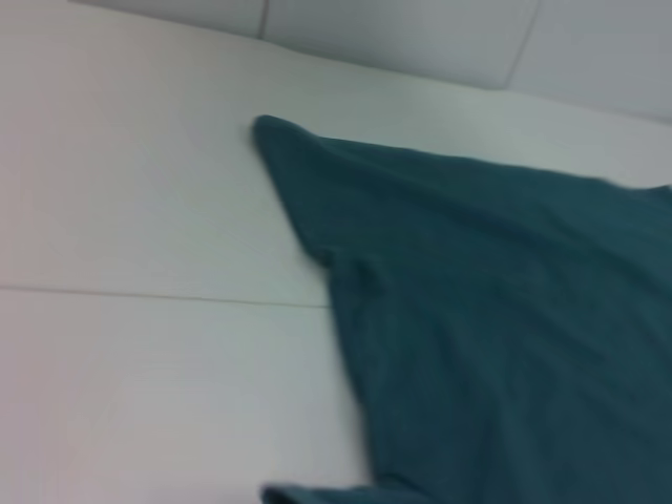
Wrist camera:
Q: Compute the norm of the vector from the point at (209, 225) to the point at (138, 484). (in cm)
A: approximately 21.4 cm
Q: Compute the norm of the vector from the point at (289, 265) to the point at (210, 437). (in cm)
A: approximately 15.8 cm
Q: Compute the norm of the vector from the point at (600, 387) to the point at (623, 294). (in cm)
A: approximately 14.6 cm
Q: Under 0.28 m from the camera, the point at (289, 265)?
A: no
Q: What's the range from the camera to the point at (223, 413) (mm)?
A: approximately 305 mm
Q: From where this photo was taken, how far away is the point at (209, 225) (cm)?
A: approximately 44.3 cm
